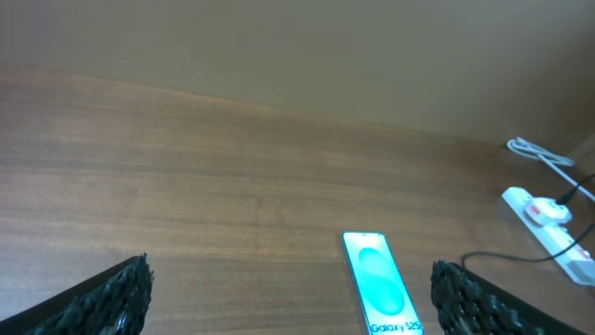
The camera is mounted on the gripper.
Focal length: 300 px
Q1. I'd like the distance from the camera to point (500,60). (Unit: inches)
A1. Approximately 26.5 inches

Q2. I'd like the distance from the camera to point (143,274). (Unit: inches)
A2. Approximately 3.6 inches

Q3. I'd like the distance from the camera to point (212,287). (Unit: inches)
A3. Approximately 13.1 inches

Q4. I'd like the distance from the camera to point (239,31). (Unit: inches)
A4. Approximately 21.9 inches

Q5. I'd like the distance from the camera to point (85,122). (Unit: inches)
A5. Approximately 18.7 inches

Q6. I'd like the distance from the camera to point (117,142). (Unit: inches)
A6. Approximately 18.1 inches

